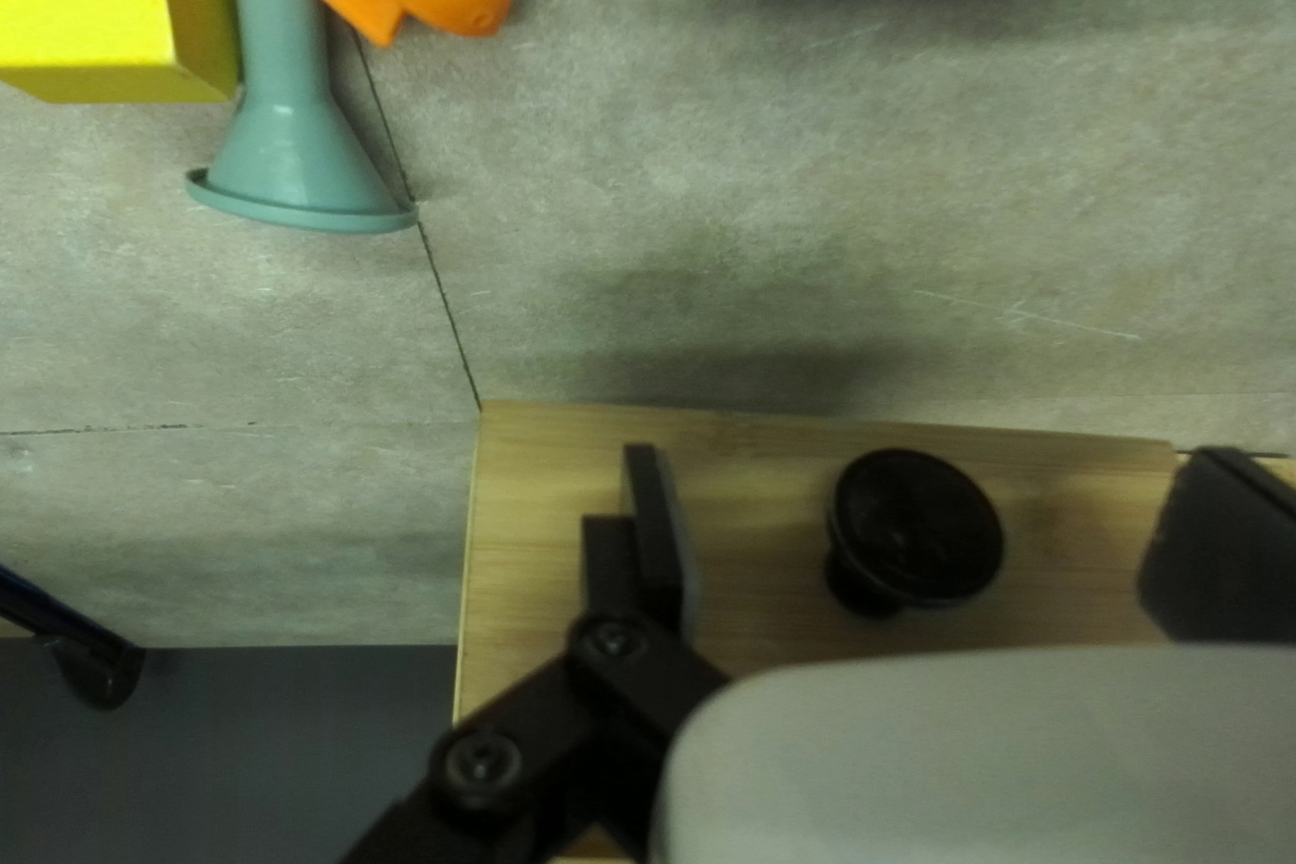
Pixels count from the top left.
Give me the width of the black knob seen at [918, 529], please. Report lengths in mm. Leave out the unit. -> 31
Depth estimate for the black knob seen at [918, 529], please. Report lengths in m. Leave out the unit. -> 0.157
